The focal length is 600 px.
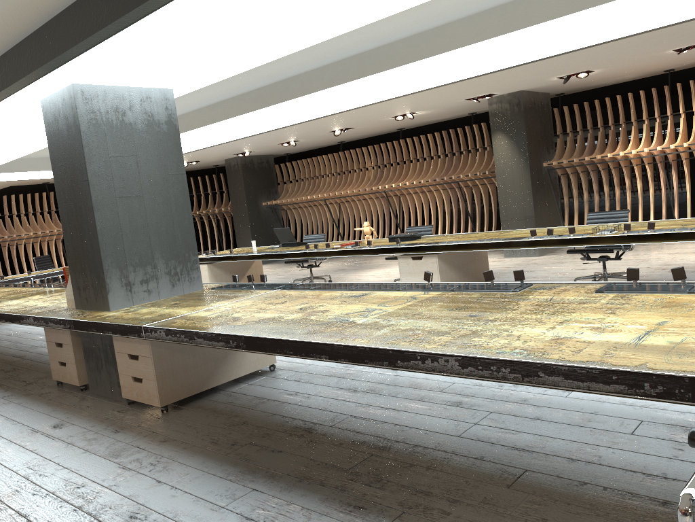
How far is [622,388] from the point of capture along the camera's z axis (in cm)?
188

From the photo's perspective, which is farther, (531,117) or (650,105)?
(650,105)

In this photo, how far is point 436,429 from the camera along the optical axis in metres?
3.49

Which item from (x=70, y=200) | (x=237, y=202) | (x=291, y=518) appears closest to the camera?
(x=291, y=518)

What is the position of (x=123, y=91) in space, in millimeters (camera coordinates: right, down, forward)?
(-1840, -1304, 4935)

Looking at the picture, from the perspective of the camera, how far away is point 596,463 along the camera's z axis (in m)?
2.85

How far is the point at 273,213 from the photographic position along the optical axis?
15.7m

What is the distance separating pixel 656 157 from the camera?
9.71m

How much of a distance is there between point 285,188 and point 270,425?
485 inches

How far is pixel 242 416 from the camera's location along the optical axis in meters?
4.14

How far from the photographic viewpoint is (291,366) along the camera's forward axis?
5256 millimetres

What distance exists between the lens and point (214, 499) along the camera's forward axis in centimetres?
298

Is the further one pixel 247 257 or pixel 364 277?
pixel 364 277

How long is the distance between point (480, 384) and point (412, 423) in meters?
0.77

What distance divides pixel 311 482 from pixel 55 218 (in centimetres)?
1428

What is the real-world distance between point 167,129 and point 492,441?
3.71 m

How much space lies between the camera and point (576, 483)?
2.69 meters

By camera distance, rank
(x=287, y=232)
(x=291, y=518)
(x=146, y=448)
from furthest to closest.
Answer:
(x=287, y=232), (x=146, y=448), (x=291, y=518)

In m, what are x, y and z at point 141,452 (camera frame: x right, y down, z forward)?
(-1.28, 1.25, 3.73)

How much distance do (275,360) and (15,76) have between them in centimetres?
297

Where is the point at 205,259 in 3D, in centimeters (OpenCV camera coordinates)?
(-244, 15, 1037)

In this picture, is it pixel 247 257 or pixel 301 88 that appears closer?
pixel 301 88

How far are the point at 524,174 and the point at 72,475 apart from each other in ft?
27.7
